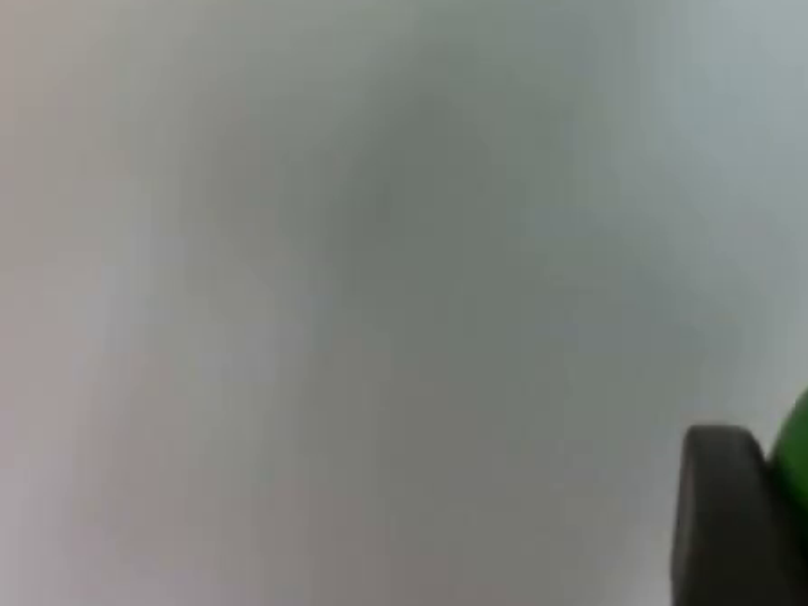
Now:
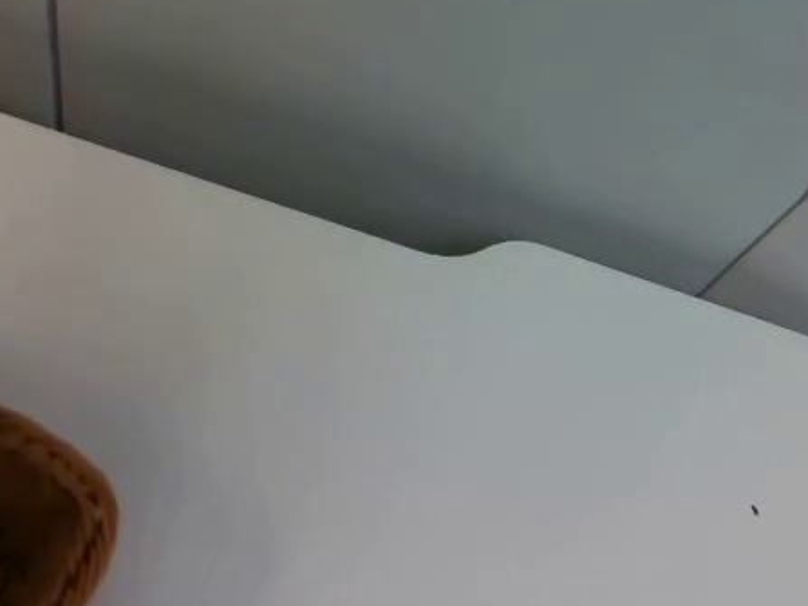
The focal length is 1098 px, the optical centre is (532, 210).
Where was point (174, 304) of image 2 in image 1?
[470, 5]
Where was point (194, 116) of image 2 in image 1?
out of view
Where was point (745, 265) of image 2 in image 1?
out of view
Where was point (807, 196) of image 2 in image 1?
out of view
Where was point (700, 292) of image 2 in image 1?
out of view
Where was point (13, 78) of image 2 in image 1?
out of view
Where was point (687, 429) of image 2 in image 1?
out of view
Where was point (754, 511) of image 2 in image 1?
out of view
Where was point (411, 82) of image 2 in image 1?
out of view
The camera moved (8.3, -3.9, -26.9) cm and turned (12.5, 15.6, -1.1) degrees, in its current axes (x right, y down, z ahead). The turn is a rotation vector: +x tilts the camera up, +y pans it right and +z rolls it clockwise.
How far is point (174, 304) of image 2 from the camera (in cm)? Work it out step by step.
Match in image 1: (470, 5)
Lens distortion: small
Without the rotation = (470, 5) rotated by (-12.5, -15.6, 1.1) degrees = (162, 240)
Parallax in y = 240 - 304 = -64 px
Pixels from centre = 240 - 210 = 30 px
Depth = (focal length · move down - pixels from centre · move ahead) / parallax = (1098 · (-3.9) - 30 · (-26.9)) / (-64) = (-4282.2 - (-807)) / (-64) = -3475.2 / (-64) = 54.3 cm
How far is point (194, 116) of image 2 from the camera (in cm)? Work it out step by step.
Match in image 1: out of view, so can't triangulate
Depth by eye ≈ 66.3 cm
